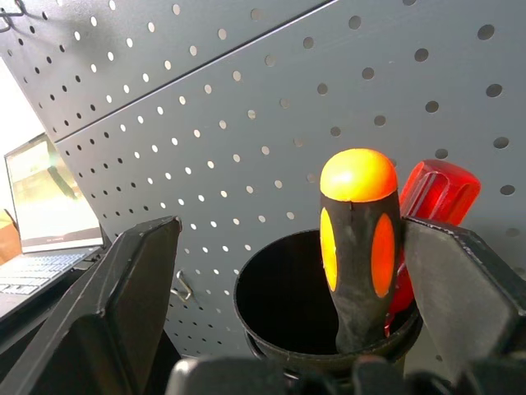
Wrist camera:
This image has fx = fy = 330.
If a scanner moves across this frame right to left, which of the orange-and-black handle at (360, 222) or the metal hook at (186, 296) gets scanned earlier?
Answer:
the orange-and-black handle
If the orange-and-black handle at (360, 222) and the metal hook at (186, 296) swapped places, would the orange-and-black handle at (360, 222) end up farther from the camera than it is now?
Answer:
yes
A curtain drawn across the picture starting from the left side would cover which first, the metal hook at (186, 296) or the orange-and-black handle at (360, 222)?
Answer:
the metal hook
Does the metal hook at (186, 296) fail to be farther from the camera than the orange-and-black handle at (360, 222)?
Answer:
no
